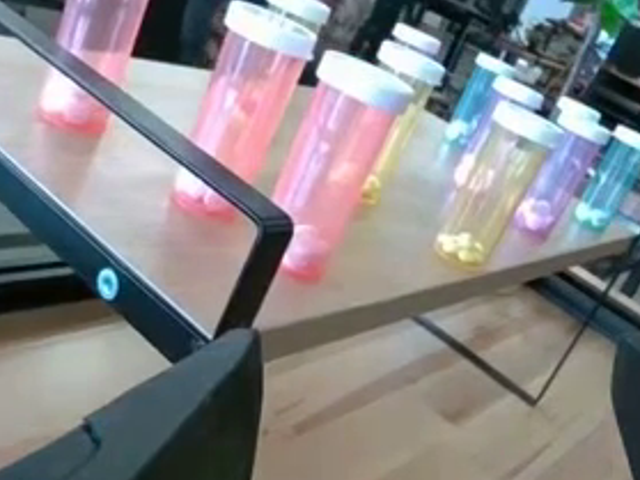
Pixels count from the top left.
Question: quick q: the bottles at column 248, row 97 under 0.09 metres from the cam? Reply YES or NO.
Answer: NO

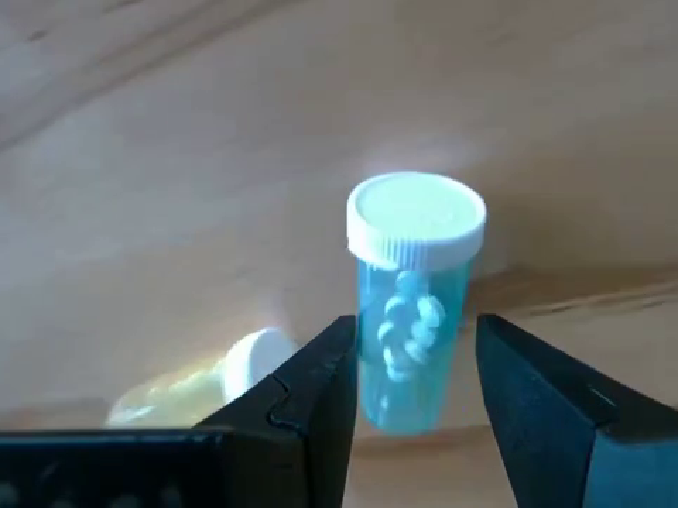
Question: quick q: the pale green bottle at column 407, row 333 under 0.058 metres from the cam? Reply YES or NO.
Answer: NO

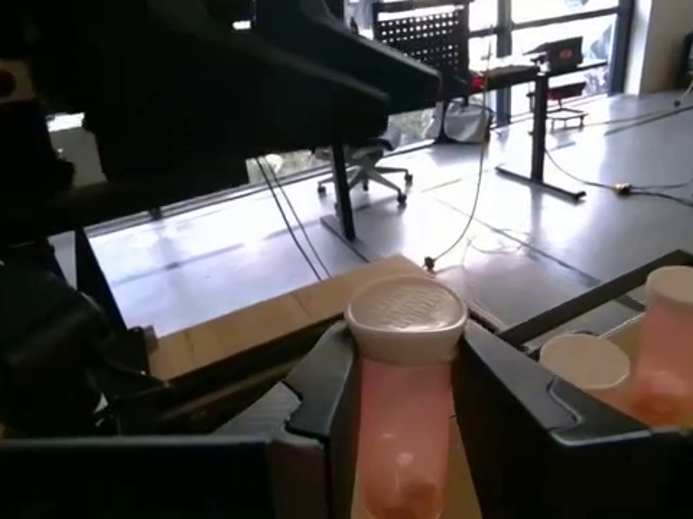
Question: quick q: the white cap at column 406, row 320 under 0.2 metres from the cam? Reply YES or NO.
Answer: YES

